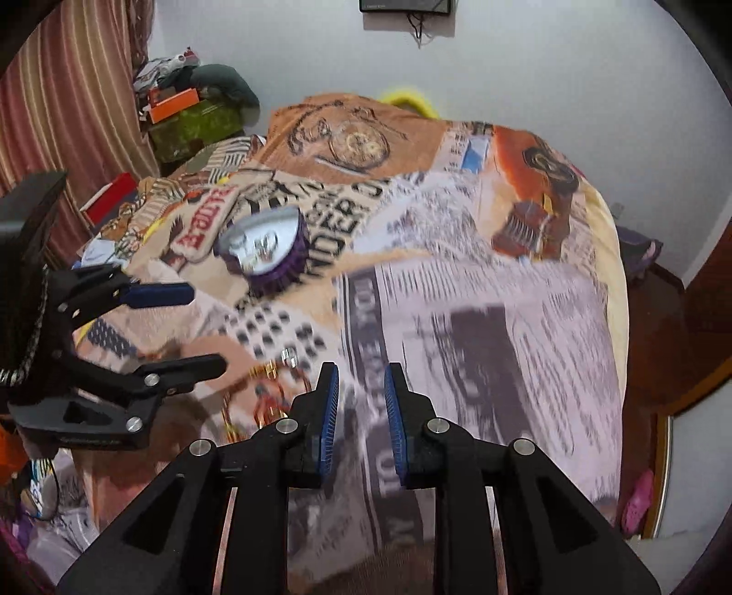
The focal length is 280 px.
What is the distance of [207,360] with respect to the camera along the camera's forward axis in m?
0.141

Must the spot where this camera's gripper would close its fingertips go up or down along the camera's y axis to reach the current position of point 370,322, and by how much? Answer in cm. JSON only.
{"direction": "up", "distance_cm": 2.2}

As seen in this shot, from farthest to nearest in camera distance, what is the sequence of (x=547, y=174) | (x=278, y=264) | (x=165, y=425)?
(x=547, y=174)
(x=278, y=264)
(x=165, y=425)

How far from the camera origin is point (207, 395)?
0.163 metres

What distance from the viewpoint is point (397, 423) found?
0.083 metres

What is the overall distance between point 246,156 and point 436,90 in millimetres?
902

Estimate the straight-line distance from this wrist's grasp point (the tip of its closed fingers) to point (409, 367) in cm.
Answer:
7.1

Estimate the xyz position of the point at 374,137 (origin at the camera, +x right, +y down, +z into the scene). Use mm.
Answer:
(40, -363, 544)

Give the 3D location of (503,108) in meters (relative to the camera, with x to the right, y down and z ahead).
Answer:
(0.673, -0.886, 0.935)

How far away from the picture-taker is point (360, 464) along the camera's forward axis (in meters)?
0.142

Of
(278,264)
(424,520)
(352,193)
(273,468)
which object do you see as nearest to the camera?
(273,468)

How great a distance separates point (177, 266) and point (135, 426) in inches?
10.24

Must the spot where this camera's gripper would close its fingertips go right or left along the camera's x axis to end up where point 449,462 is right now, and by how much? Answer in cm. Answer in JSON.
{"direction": "right", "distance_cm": 2.3}

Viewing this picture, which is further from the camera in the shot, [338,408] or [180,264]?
[180,264]

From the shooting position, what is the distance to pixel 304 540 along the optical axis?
3.98 inches

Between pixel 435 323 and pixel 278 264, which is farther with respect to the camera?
pixel 278 264

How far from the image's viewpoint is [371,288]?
22.7 cm

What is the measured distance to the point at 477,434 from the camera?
163 mm

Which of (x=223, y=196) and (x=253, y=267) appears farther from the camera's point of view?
(x=223, y=196)

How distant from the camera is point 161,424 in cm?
14.3

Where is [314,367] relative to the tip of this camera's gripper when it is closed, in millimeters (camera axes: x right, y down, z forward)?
(-30, 7, 56)

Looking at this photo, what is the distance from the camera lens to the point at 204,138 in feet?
4.039

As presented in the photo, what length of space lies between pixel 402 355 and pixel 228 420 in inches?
4.94

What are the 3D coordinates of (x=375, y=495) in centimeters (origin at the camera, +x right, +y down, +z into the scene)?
(1.0, 10.6, 12.9)

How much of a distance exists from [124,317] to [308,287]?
23.0cm

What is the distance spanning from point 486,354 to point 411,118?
66.5 centimetres

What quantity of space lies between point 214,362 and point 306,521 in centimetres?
10.1
